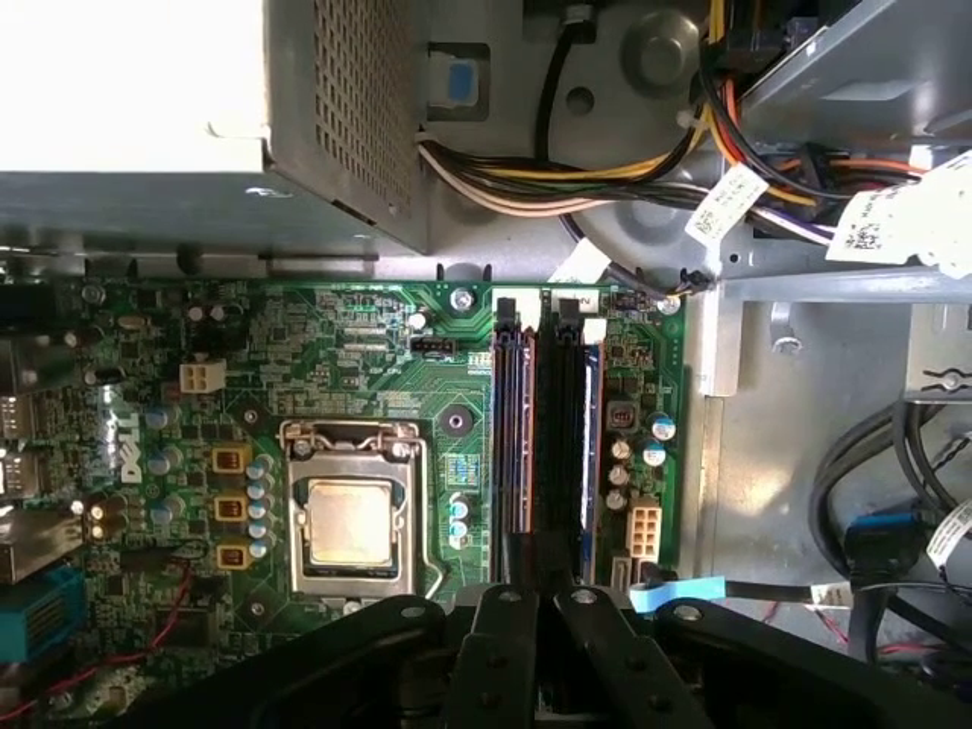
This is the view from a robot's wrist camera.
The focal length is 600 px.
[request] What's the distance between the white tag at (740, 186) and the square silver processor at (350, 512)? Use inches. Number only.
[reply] 6.6
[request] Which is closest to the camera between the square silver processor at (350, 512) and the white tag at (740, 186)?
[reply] white tag
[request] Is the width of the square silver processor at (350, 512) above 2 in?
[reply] no
